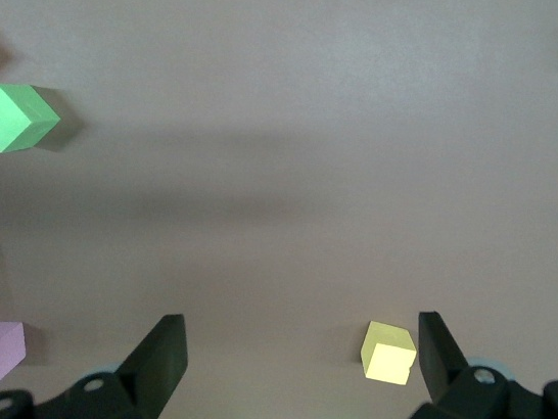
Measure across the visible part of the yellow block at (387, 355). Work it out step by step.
Actual size ≈ 8.2 cm
Edge pixels: (381, 381), (395, 326)
Apparent size = √((395 - 381)² + (381 - 326)²) = 57 px
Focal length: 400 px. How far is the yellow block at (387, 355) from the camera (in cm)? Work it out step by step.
Depth = focal length × actual size / apparent size = 400 × 8.2 / 57 = 57.5 cm
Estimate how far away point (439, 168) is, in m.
0.577
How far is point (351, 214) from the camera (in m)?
0.585
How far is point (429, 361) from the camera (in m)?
0.135
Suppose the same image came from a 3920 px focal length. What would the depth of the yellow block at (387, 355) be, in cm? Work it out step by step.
Depth = focal length × actual size / apparent size = 3920 × 8.2 / 57 = 563.9 cm
